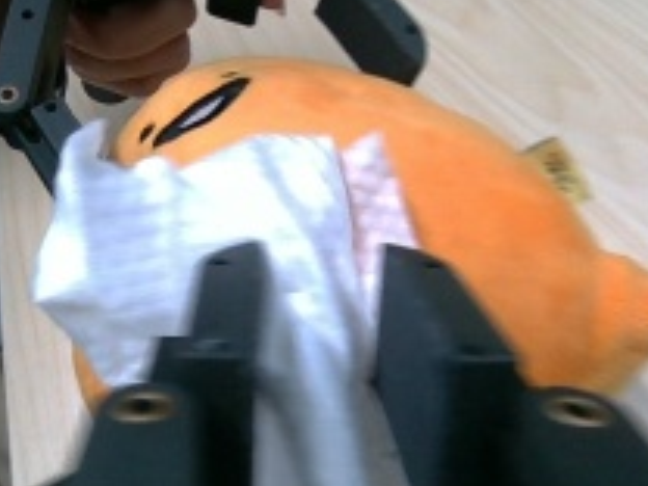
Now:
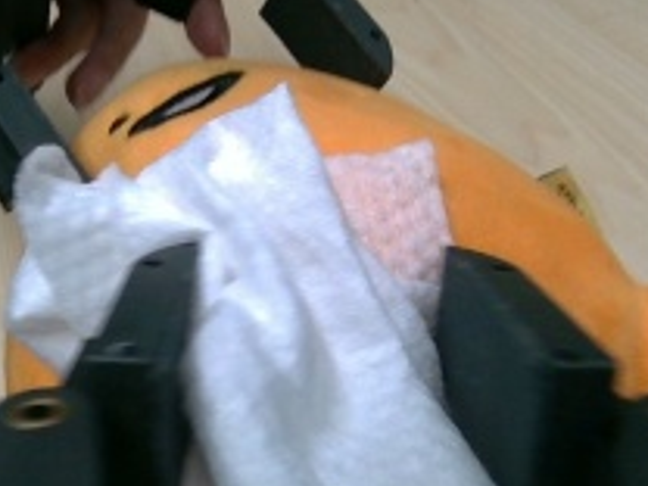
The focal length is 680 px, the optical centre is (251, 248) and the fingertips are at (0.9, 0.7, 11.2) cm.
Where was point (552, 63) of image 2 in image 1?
[581, 16]
